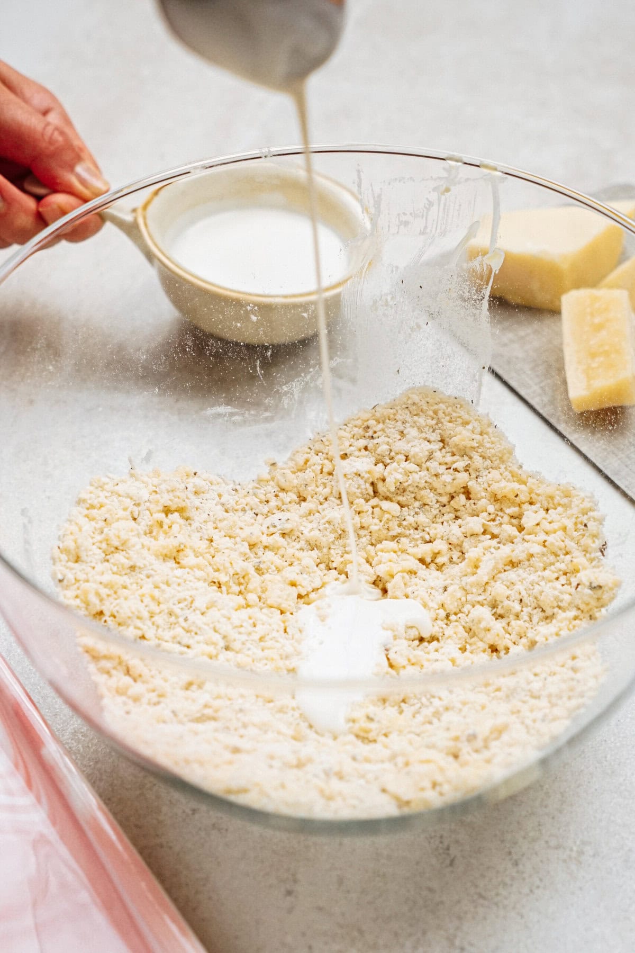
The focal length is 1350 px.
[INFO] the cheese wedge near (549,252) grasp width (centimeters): 4.3
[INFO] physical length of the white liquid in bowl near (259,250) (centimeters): 7.4
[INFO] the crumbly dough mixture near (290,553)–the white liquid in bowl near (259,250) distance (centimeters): 13.2
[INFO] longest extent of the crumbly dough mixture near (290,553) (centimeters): 20.1
